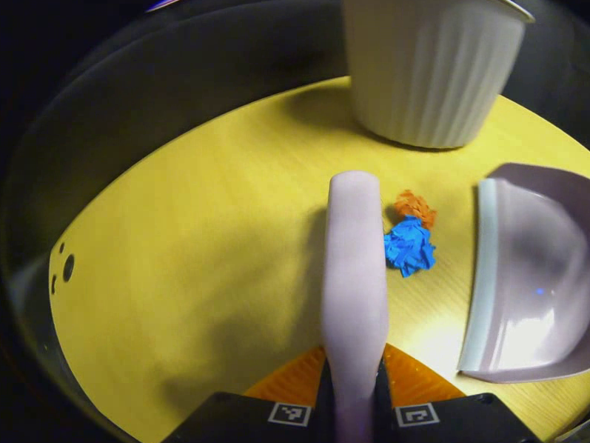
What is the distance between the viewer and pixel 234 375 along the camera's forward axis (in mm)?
160

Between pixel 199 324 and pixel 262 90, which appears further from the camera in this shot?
pixel 262 90

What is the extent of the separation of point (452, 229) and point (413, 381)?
0.16 metres

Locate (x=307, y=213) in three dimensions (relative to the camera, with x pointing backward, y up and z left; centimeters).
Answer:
(-23.4, 0.9, -1.2)

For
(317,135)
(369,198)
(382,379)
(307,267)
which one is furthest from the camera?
(317,135)

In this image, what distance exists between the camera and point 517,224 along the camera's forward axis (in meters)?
0.16

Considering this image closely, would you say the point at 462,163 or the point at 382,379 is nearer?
the point at 382,379

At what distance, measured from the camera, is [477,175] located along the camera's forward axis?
21.2 cm

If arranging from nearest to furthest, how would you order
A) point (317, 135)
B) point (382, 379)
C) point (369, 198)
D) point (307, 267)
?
point (382, 379) < point (369, 198) < point (307, 267) < point (317, 135)

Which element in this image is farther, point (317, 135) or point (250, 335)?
point (317, 135)

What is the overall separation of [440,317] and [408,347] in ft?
0.12

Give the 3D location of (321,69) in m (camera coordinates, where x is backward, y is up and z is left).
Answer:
(-0.396, 0.359, -0.028)

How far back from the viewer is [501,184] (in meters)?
0.18

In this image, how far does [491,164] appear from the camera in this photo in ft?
0.71

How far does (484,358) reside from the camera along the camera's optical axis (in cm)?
10.6

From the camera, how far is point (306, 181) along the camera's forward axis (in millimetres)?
261

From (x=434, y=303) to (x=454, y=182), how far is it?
15.5 centimetres

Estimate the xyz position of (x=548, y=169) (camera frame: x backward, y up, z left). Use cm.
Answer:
(-13.5, 7.6, -26.0)

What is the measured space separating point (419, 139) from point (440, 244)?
149 millimetres

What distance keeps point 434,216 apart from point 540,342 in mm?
176

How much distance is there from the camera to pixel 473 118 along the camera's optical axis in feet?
0.60

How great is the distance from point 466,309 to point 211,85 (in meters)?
0.50

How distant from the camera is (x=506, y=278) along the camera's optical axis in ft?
0.44
